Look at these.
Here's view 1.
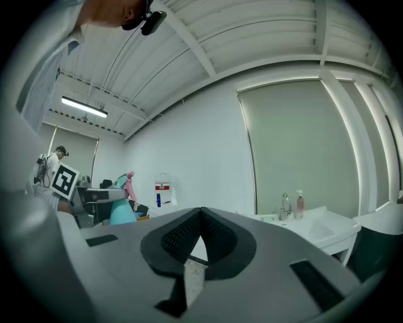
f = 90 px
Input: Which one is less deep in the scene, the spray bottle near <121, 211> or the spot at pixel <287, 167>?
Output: spray bottle near <121, 211>
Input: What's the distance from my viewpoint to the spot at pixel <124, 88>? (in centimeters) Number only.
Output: 136.7
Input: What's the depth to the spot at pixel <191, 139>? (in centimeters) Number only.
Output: 142.7
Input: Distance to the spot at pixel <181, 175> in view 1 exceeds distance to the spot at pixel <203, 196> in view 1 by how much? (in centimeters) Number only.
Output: 25.5
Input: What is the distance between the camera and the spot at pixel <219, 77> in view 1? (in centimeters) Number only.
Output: 122.7
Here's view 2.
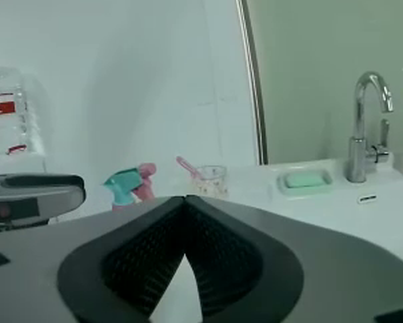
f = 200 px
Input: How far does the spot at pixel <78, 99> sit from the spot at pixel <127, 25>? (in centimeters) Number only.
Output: 38.4
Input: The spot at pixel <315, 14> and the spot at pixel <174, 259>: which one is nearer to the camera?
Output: spot at pixel <174, 259>
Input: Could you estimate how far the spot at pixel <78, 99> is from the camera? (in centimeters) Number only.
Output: 73.2
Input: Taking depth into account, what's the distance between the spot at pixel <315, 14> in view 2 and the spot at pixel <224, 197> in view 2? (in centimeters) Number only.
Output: 66.1
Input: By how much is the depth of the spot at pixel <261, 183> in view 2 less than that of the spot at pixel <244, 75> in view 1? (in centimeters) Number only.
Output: 61.3
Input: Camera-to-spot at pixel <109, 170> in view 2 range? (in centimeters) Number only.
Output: 77.9
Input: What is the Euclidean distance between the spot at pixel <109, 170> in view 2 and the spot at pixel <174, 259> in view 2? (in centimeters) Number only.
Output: 75.5
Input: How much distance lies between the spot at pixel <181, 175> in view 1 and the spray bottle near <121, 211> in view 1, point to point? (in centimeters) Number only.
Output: 122.4
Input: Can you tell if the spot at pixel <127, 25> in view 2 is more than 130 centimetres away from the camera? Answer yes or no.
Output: no
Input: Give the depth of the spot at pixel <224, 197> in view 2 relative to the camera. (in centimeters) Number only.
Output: 51.2
